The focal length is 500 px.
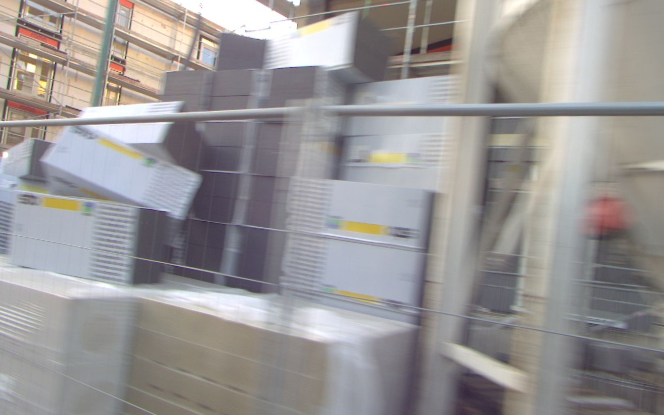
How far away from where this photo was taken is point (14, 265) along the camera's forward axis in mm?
3314

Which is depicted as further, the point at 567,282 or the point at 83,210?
the point at 83,210

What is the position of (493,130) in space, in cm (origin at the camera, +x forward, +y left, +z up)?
(358, -112, 51)

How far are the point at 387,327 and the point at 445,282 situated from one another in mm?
464

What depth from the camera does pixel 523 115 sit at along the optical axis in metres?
1.46

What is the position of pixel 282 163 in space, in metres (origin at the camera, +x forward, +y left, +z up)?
(3.91, 0.39, 0.32)

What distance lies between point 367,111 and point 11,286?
2251mm

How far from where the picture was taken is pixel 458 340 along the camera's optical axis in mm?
3006

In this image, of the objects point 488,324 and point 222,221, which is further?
point 488,324

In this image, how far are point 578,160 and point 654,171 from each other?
24.5 inches

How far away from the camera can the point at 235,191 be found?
404 cm

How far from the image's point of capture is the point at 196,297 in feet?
10.2

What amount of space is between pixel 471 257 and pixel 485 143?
2.17ft

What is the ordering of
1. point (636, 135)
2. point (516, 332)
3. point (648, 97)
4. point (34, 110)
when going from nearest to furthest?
point (648, 97), point (636, 135), point (516, 332), point (34, 110)

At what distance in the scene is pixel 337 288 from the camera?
11.5 ft

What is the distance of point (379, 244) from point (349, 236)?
0.23 metres

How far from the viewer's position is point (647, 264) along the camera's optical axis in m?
2.87

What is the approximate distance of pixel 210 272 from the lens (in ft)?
13.4

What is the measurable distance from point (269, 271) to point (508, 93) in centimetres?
288

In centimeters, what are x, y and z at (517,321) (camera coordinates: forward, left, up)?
(729, -270, -160)

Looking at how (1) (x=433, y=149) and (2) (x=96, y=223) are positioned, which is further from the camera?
(1) (x=433, y=149)

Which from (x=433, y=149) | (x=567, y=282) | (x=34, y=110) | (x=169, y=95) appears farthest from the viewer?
(x=34, y=110)

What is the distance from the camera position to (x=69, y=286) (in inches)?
118
